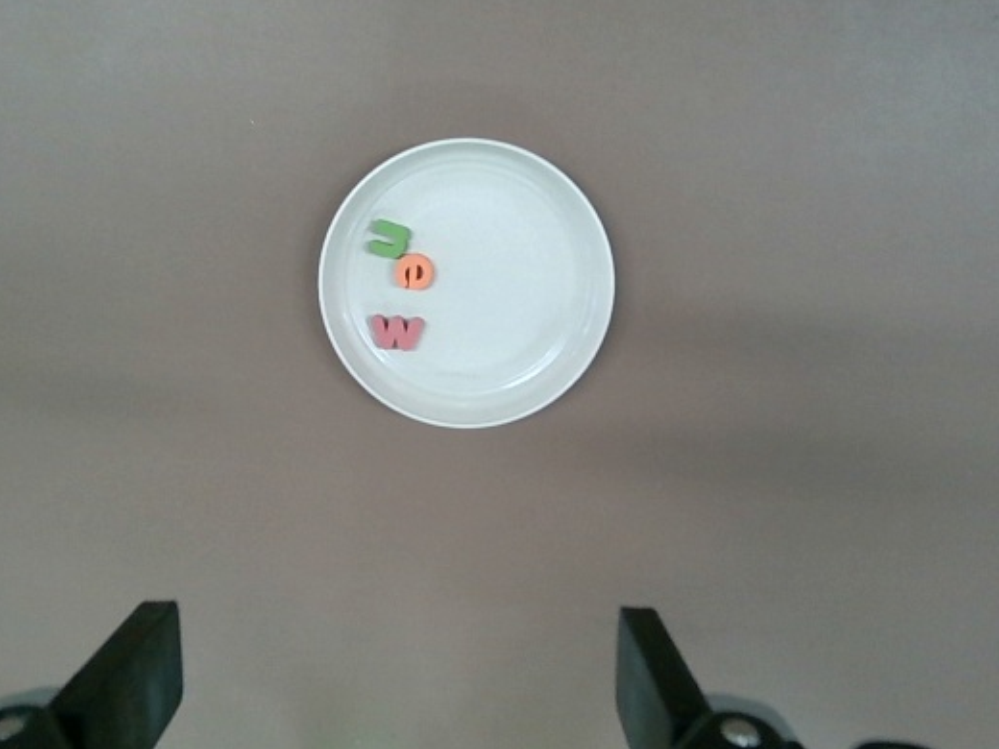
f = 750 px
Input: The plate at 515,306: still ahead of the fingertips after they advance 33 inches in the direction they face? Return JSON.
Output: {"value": false}
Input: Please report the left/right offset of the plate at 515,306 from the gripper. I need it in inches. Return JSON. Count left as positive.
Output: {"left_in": -2.3}
